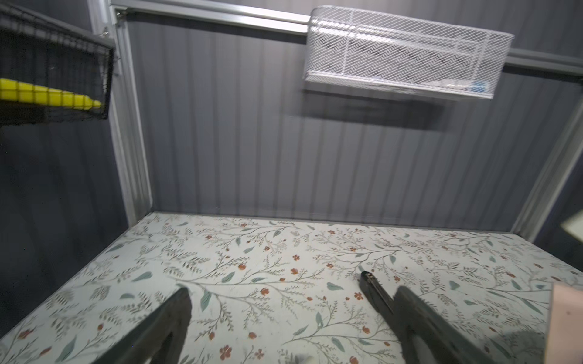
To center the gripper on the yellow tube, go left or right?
Left.
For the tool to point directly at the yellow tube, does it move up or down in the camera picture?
Up.
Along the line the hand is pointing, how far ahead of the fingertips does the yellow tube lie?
0.171 m.
